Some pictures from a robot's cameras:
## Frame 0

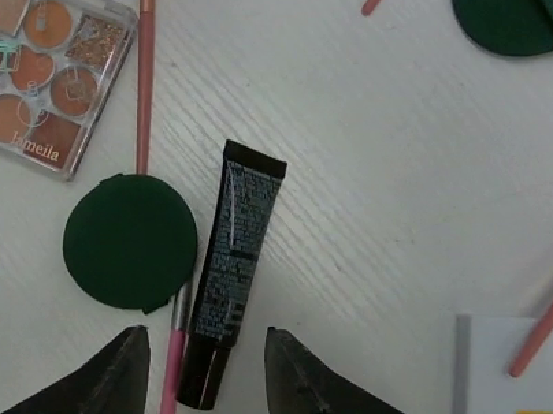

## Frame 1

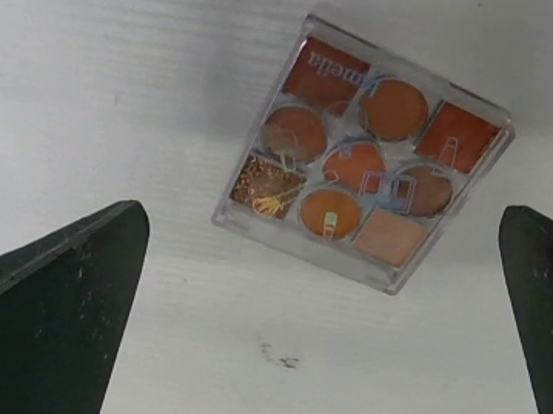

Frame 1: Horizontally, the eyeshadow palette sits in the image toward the right.
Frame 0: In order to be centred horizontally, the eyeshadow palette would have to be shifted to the right.
